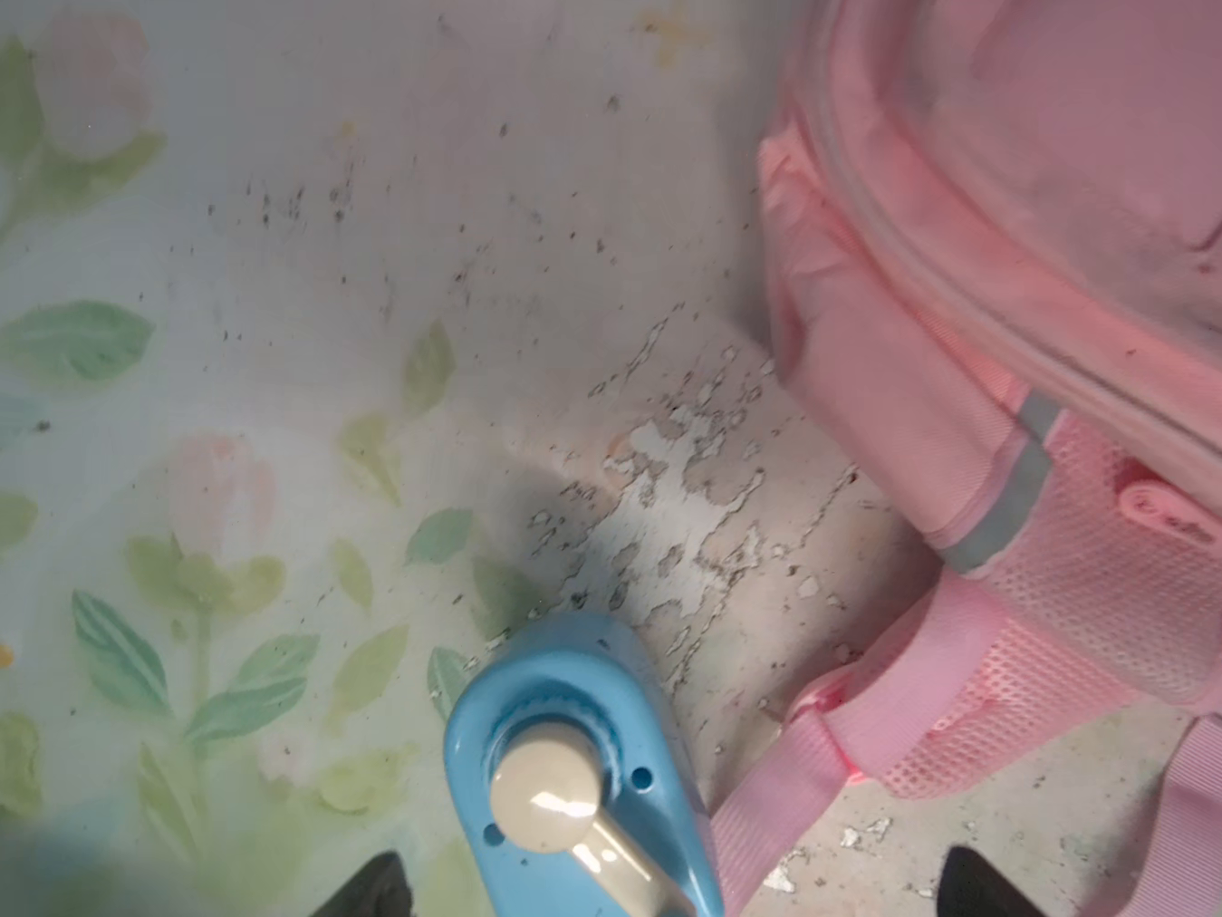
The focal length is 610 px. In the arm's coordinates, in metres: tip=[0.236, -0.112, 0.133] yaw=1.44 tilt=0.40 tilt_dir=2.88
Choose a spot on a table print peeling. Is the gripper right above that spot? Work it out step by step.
Table print peeling: pixel (301, 376)
Where the gripper would land: (648, 732)
Error right in the image ≈ -0.117 m
Error up in the image ≈ 0.093 m
Image right, in the arm's axes = (cos(yaw), sin(yaw)) = (cos(1.44), sin(1.44)) = (0.130, 0.991)
Image up, in the arm's axes = (-sin(yaw), cos(yaw)) = (-0.991, 0.130)
Move = error right × image right + error up × image up = -0.117 × (0.130, 0.991) + 0.093 × (-0.991, 0.130) = (-0.107, -0.104) m
Goal = tip + move = (0.236, -0.112) + (-0.107, -0.104) = (0.129, -0.216) m
Length of the move = √((-0.107)² + (-0.104)²) = 0.149 m
Lined up (within 0.02 m)? 0.149 ≥ 0.02, so no
